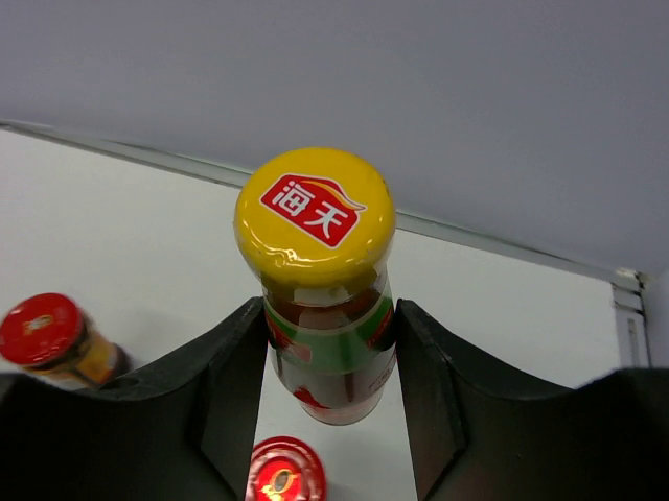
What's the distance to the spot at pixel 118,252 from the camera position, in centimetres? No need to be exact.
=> 55 centimetres
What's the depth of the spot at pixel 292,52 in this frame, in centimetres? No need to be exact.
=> 46 centimetres
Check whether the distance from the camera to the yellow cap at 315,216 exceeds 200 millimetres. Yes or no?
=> no
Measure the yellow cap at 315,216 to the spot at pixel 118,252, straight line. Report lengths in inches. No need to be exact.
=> 22 inches
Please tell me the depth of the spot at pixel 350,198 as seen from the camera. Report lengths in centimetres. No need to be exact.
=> 8 centimetres
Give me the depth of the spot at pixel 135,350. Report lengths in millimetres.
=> 470 millimetres
